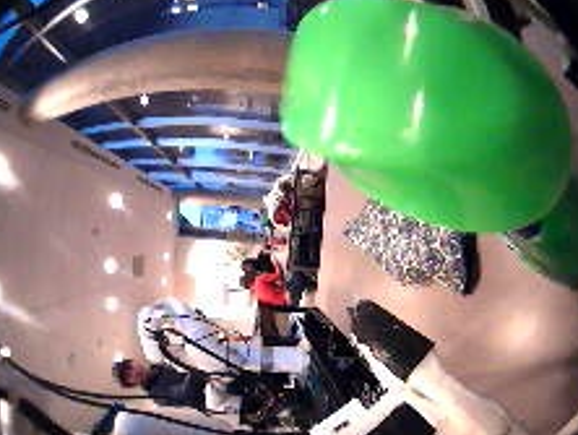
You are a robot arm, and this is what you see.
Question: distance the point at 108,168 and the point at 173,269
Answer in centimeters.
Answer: 389.2 cm

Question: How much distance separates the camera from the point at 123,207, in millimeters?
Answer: 3631 mm

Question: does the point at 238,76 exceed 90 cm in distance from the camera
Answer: yes

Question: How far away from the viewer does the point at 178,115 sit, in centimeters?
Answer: 291.5 cm

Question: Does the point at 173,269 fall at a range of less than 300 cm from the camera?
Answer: no

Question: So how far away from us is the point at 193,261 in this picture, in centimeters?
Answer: 585.2 cm

